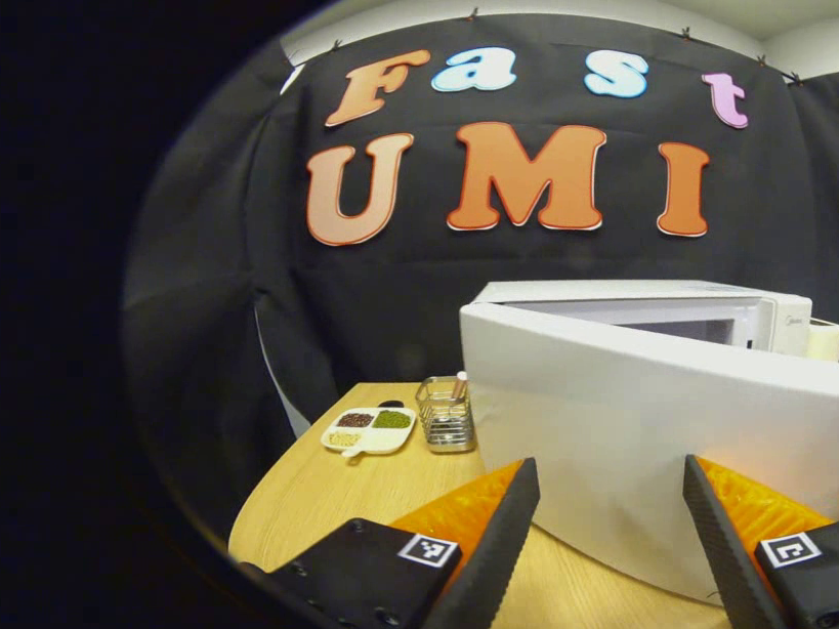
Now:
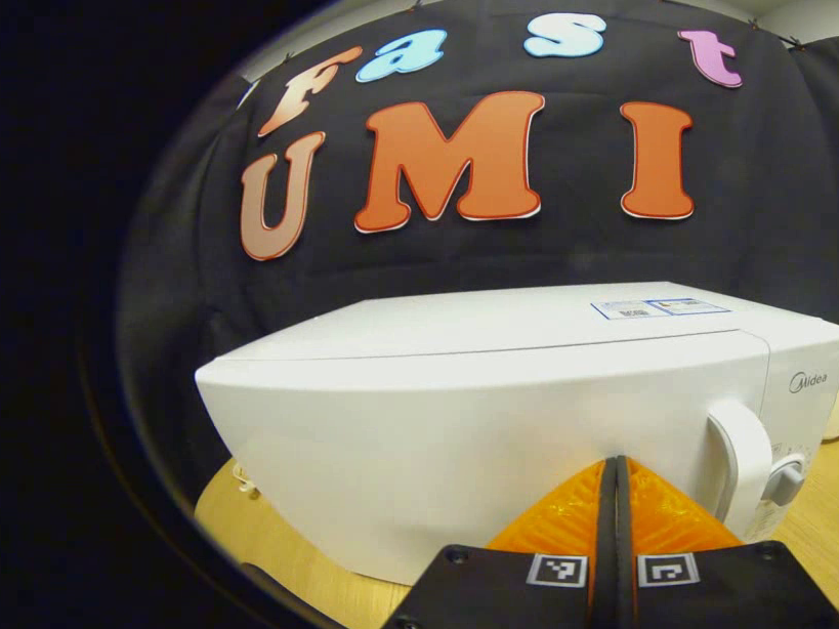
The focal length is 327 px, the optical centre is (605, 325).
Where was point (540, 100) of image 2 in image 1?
[603, 137]
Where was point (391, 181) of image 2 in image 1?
[483, 189]
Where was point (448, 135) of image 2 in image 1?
[531, 157]
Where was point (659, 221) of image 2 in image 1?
[682, 237]
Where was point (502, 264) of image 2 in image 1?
[571, 263]
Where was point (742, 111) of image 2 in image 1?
[747, 146]
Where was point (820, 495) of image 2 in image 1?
hidden
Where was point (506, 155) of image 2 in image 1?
[578, 179]
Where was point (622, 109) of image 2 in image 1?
[660, 147]
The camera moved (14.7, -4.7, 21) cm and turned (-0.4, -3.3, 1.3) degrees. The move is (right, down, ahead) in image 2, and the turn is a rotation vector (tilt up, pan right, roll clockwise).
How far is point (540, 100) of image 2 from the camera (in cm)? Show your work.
Match in image 1: (603, 137)
Lens distortion: too large to triangulate
Estimated depth ≈ 50.6 cm
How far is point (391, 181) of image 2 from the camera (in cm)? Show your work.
Match in image 1: (483, 189)
Lens distortion: too large to triangulate
Estimated depth ≈ 47.4 cm
